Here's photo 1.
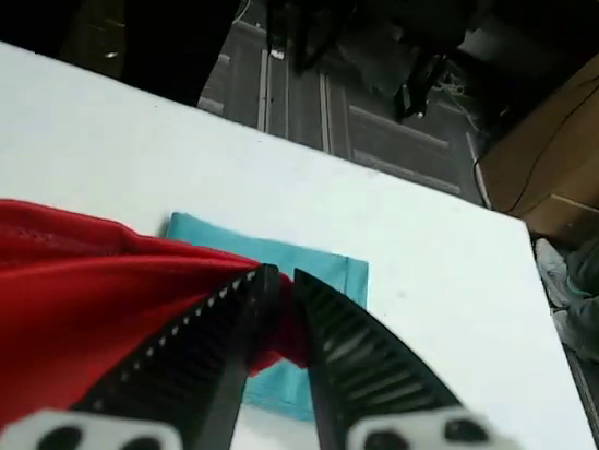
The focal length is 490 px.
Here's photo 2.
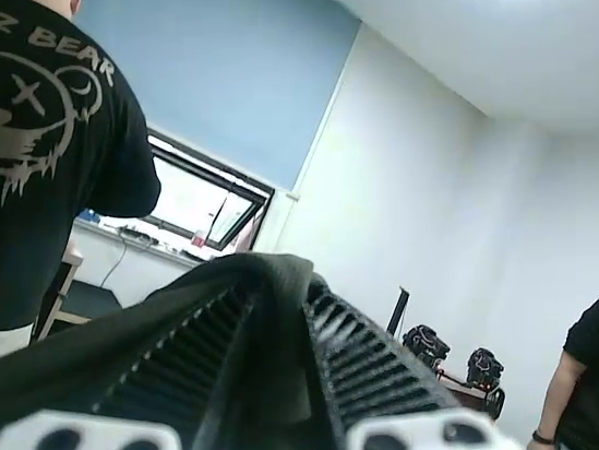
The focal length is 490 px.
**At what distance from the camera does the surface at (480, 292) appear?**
Approximately 306.4 centimeters.

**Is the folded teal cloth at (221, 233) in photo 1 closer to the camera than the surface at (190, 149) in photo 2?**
Yes.

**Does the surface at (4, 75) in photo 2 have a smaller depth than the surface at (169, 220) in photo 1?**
No.

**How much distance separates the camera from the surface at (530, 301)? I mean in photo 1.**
Approximately 51.4 centimeters.

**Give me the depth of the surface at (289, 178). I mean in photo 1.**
Approximately 46.5 centimeters.

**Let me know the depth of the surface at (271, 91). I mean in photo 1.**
Approximately 160.7 centimeters.

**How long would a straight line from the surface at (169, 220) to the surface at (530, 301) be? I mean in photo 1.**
Approximately 37.5 centimeters.

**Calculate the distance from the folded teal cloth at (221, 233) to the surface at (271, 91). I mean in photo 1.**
Approximately 130.8 centimeters.

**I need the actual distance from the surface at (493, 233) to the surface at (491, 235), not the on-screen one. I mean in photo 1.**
Approximately 0.5 centimeters.

